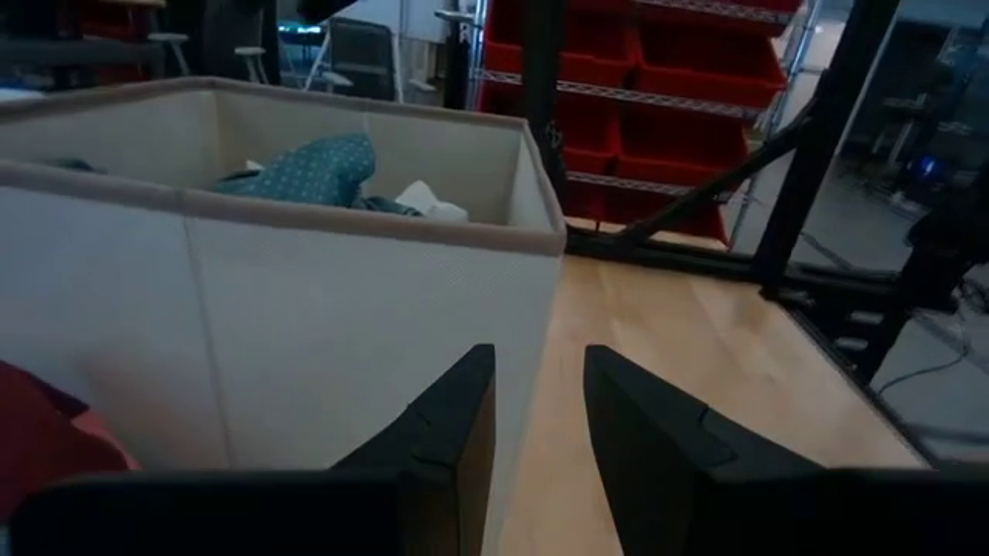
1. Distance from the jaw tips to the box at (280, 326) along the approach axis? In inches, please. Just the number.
3.4
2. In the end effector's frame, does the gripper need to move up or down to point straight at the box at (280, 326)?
down
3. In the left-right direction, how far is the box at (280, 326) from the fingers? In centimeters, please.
9.8 to the left
